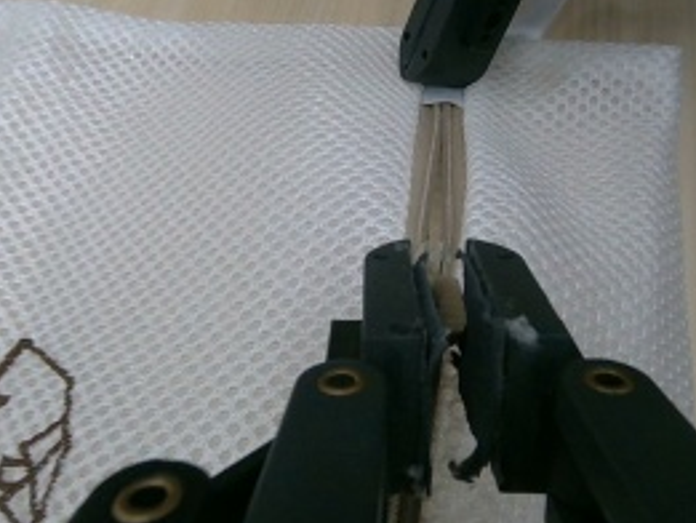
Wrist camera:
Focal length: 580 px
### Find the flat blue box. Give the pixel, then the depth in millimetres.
I can't find the flat blue box in this picture.

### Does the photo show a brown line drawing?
Yes

